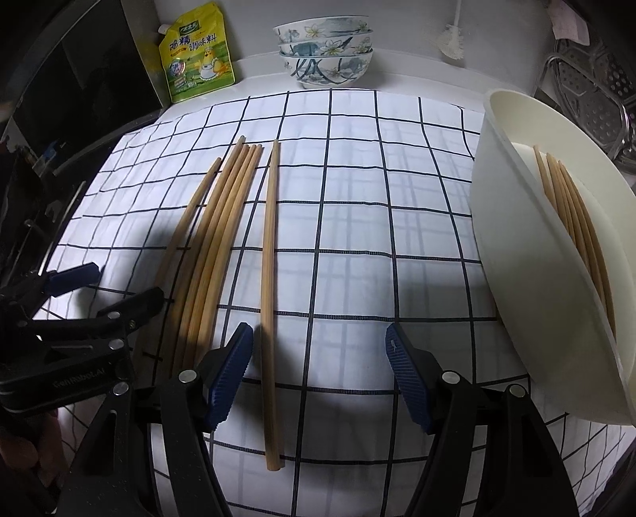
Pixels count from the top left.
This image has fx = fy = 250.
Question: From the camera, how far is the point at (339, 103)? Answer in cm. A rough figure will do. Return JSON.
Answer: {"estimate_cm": 21}

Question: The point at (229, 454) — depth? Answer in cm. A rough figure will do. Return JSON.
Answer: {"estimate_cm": 10}

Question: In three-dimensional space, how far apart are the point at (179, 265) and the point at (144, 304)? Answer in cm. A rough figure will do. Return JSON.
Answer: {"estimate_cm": 4}

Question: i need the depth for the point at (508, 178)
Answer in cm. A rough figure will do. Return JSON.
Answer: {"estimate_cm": 8}

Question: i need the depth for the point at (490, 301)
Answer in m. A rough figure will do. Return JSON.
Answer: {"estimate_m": 0.12}

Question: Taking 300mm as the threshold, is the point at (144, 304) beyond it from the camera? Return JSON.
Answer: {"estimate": false}

